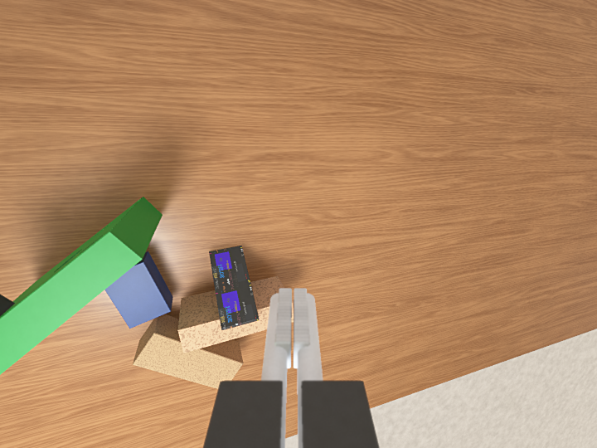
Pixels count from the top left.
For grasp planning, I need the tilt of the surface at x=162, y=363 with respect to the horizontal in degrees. 0
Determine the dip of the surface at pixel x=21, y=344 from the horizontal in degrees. 0
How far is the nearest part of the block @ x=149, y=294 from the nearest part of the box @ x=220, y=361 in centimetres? 1.1
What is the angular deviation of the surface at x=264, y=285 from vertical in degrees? 0
